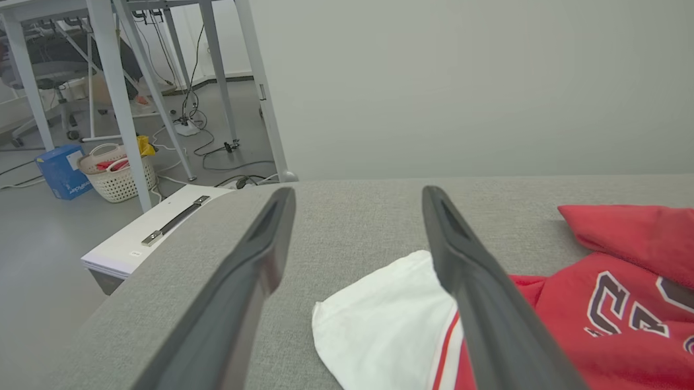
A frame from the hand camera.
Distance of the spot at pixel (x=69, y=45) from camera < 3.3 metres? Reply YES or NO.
YES
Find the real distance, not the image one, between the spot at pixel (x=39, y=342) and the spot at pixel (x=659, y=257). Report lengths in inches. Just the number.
47.0
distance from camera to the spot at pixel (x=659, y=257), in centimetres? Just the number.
24.5
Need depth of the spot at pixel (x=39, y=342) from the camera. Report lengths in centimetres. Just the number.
78.6
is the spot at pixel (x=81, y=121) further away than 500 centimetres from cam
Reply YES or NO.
NO
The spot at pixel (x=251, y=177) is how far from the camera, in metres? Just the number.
1.338
